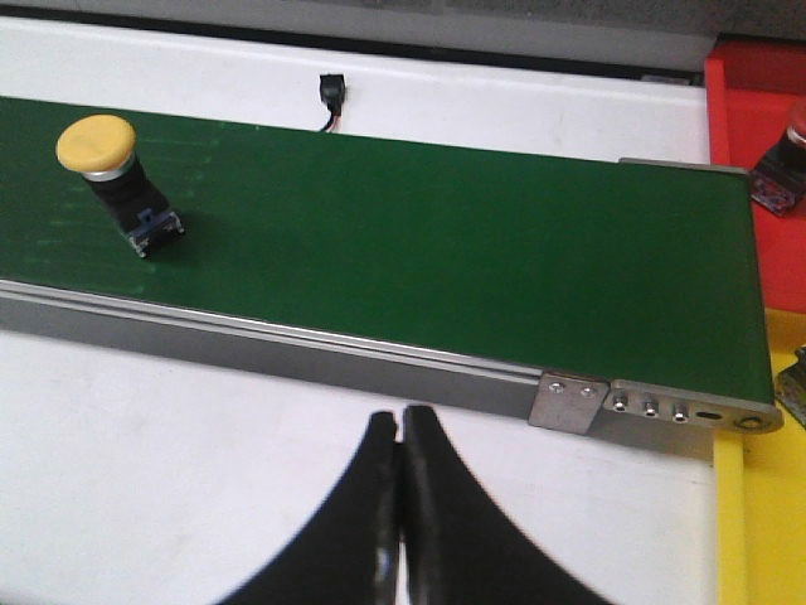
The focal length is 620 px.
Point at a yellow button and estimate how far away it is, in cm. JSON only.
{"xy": [96, 141], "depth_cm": 30.5}
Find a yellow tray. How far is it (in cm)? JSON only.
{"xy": [731, 517], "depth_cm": 30.8}
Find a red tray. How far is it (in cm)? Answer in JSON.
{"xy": [737, 88], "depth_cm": 50.9}
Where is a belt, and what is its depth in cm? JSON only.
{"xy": [441, 241], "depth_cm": 35.8}
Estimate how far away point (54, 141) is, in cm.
42.3
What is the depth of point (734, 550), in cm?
30.0
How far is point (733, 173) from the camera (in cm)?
37.3
